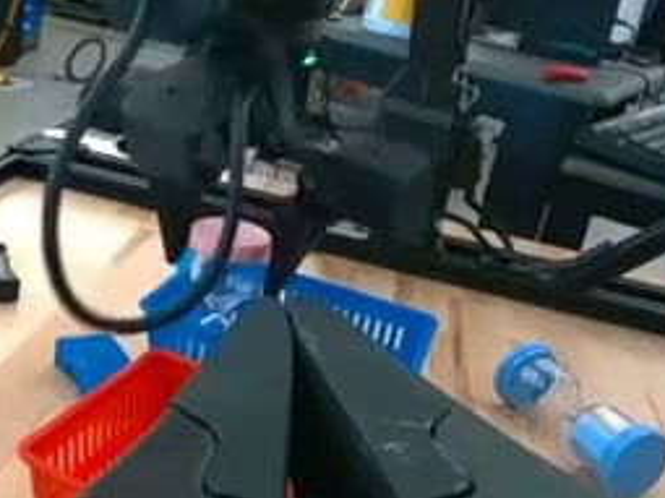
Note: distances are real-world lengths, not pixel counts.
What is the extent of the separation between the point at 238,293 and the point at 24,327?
148mm

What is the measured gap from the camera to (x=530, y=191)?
1.054 m

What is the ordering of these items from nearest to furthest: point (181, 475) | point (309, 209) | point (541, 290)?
point (181, 475), point (309, 209), point (541, 290)

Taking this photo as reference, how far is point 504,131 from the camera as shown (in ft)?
3.408

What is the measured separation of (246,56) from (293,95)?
0.033m

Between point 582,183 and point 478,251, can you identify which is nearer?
point 478,251

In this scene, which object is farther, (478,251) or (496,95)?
(496,95)

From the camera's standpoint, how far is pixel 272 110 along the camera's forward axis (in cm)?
40.1

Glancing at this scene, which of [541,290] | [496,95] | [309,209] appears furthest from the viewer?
[496,95]

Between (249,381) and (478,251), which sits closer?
(249,381)

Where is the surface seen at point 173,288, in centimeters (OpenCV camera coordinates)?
(-9.1, 2.2, 47.6)

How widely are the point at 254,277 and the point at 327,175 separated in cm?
8.4

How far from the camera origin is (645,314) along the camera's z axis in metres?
0.749

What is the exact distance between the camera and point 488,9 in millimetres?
1227

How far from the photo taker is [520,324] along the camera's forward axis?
0.700 metres

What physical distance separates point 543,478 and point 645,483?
47.4 centimetres

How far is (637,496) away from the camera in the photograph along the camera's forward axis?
50.3cm

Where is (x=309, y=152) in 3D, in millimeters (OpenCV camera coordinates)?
(-13, -49, 421)

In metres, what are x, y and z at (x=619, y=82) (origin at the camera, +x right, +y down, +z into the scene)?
(0.382, -0.229, 1.195)

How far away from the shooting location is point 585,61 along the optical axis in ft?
4.167

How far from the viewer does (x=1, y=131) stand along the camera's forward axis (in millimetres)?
3546

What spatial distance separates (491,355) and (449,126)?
0.183 m

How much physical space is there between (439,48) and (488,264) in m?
0.199
